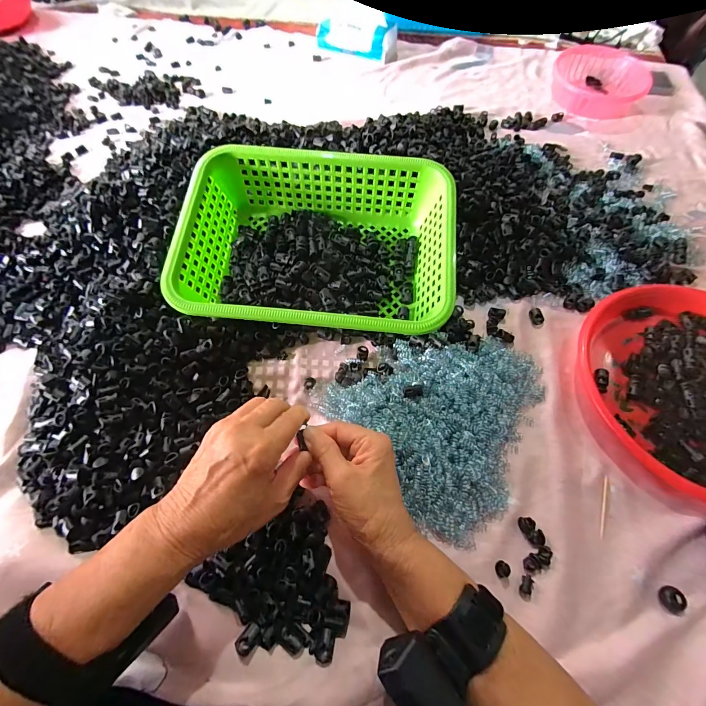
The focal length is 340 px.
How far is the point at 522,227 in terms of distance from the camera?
1.464 ft

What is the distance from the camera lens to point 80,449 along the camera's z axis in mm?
328

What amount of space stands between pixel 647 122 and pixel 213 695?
1.04 metres

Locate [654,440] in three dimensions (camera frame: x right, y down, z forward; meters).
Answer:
(0.311, 0.090, 0.354)

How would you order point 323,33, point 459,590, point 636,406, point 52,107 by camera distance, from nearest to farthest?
point 459,590
point 636,406
point 52,107
point 323,33

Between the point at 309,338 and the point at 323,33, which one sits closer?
the point at 309,338

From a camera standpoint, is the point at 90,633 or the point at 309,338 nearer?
the point at 90,633

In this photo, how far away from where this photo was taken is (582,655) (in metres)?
0.28

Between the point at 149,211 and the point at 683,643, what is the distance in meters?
0.70

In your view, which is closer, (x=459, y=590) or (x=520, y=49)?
(x=459, y=590)

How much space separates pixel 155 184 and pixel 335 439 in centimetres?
40.4

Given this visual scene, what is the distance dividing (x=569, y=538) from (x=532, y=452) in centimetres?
8.0

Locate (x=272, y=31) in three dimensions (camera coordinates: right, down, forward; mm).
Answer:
(-196, -783, 835)

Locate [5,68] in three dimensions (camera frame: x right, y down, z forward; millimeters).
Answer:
(-712, -583, 702)

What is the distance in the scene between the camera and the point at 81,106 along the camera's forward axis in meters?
0.69

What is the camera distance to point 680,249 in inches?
18.54

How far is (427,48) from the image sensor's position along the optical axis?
783 mm

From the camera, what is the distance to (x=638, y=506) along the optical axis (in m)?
0.33

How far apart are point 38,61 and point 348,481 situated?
1139 mm

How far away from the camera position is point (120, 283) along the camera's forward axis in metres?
0.41

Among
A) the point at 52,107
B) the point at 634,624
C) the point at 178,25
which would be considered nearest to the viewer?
the point at 634,624

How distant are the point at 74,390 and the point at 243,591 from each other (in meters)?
0.26

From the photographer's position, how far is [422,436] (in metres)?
0.34
